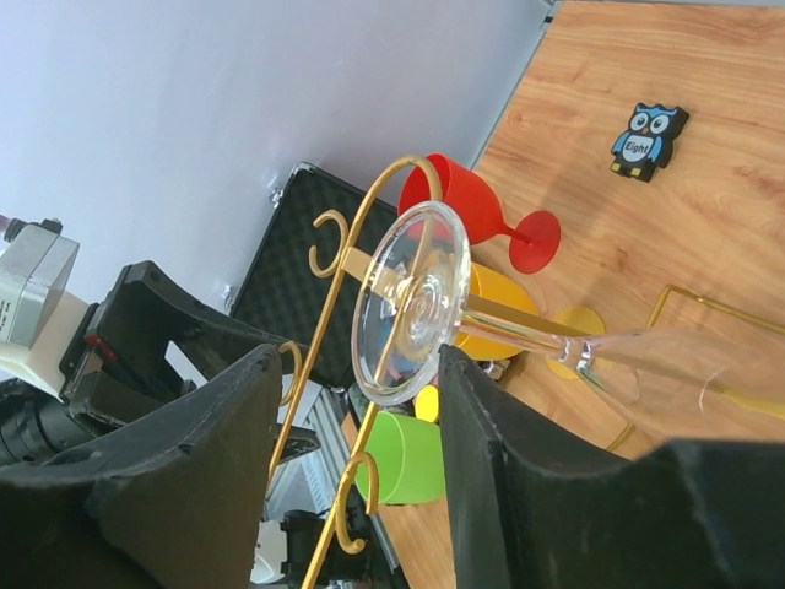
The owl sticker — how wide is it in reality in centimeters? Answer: ~5 cm
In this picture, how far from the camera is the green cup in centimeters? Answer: ~47 cm
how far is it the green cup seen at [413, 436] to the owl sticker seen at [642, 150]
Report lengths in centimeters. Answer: ~34 cm
